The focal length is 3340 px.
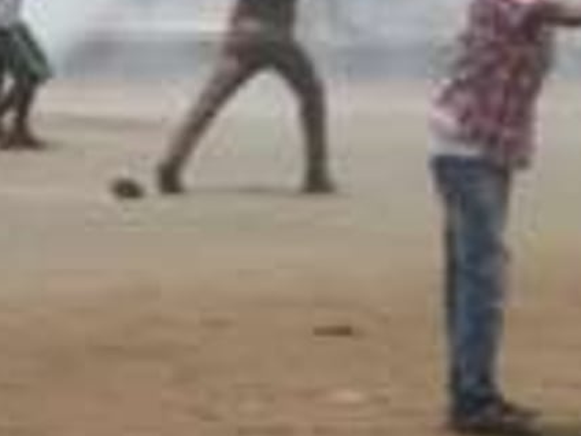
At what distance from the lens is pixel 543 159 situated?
20882 mm

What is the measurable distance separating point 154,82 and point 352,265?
1524 centimetres

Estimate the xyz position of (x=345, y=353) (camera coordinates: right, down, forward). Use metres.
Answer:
(0.16, 0.40, 9.89)

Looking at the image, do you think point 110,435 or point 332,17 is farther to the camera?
point 332,17

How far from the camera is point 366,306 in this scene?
442 inches

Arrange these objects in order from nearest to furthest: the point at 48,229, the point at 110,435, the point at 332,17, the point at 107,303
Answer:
the point at 110,435 < the point at 107,303 < the point at 48,229 < the point at 332,17

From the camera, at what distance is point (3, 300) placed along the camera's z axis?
1092cm

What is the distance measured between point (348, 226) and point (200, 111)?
1.30 m

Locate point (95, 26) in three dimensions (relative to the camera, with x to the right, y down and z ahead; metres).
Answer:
(-1.84, -1.80, 31.48)

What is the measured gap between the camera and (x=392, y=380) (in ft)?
30.5

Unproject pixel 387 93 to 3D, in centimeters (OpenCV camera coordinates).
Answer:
(85, -109, 2938)

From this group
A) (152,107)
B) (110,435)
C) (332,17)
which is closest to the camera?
(110,435)

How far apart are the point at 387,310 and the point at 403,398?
218 cm

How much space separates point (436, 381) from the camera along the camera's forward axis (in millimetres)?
9322

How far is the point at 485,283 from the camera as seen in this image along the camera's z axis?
8.15m

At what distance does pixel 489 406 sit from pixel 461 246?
1.40 ft

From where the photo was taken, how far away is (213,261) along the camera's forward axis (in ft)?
41.7

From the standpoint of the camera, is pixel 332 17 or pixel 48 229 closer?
pixel 48 229

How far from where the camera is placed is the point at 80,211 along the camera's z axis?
14.8 metres

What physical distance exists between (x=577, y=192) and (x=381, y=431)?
387 inches

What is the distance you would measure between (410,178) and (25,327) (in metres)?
8.07

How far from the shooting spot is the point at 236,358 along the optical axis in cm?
958

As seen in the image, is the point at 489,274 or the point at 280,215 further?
the point at 280,215
